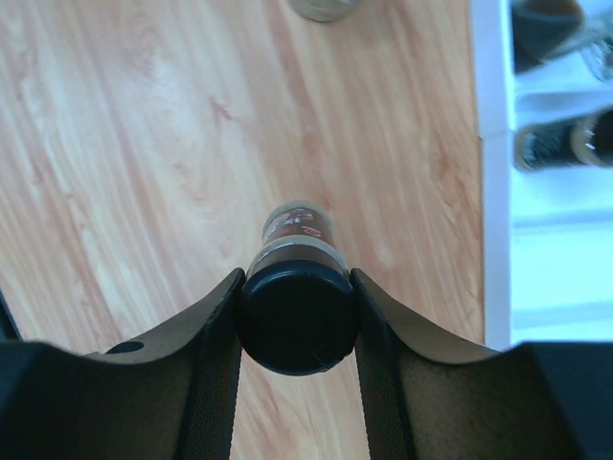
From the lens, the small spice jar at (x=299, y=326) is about 4.4 in away.
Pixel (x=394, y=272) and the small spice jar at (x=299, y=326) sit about 8.4 in from each other.
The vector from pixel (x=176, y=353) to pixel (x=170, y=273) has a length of 9.4 in.
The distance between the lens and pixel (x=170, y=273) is 11.5 in.
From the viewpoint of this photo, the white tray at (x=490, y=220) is 11.8 in away.
